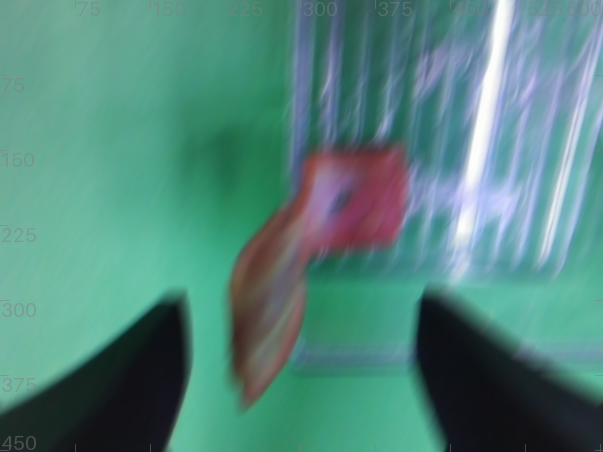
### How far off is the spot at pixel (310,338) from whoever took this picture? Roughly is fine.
Approx. 8 in.

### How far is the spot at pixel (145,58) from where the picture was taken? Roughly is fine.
Approx. 7 in.

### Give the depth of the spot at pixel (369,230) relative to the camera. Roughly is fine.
Approx. 8 in.

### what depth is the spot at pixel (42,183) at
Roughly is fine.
Approx. 7 in.

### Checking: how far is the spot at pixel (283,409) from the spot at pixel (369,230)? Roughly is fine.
Approx. 4 in.

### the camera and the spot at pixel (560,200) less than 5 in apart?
Nope.

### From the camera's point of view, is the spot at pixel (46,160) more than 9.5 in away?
Nope.

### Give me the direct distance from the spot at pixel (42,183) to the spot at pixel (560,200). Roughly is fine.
Approx. 8 in.

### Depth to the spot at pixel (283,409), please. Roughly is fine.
Approx. 9 in.

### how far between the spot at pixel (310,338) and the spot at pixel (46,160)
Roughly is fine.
Approx. 5 in.

